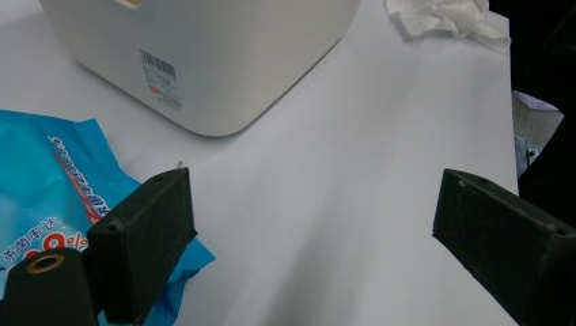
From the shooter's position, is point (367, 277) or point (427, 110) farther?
point (427, 110)

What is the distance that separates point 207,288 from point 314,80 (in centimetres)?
20.1

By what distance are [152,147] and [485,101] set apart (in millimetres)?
325

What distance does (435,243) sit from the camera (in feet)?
0.644

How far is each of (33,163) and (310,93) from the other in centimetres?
20.4

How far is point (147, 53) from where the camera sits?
0.164 metres

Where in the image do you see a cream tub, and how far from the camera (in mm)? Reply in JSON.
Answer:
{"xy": [218, 61], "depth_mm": 148}

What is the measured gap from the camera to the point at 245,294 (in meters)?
0.157

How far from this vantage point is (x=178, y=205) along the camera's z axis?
8.4 cm

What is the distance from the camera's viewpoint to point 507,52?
38.5 cm

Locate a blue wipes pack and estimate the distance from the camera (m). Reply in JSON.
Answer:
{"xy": [46, 184], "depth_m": 0.108}

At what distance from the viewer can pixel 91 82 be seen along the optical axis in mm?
226

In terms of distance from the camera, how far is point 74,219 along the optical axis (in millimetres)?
101

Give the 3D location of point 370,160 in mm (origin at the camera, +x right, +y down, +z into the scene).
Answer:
(64, -2, 231)

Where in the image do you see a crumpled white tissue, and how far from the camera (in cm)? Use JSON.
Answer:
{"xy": [448, 16], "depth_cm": 38.1}

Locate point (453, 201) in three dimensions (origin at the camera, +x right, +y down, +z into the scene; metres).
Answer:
(0.049, 0.012, 0.088)

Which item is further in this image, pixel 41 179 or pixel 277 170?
pixel 277 170

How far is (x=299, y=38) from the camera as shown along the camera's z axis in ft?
0.675

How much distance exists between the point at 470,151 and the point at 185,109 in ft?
0.781

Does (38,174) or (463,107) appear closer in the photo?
(38,174)
